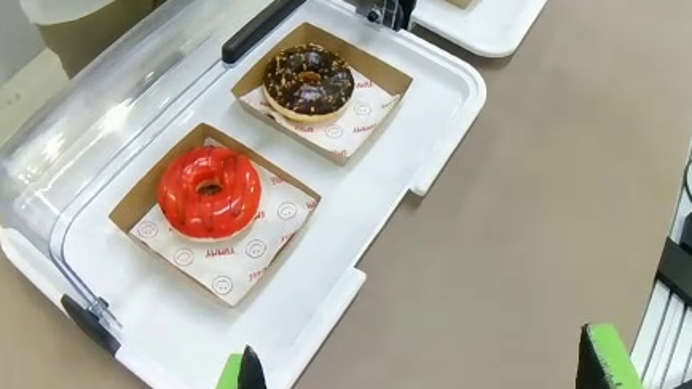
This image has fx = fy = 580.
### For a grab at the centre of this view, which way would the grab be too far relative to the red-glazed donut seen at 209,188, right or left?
Right

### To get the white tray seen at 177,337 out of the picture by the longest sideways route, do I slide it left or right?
Right

